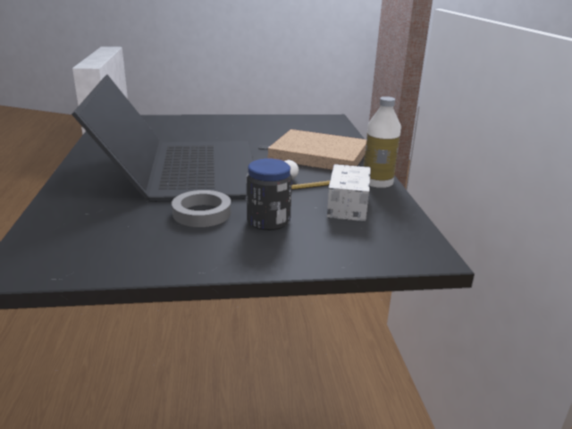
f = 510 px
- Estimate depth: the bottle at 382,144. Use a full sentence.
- The bottle at 382,144 is at a depth of 41 inches.
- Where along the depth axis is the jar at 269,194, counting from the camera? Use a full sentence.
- The jar at 269,194 lies at roughly 34 inches from the camera.
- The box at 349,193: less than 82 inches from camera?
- Yep.
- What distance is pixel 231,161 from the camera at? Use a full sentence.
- In camera coordinates, pixel 231,161 has a depth of 46 inches.
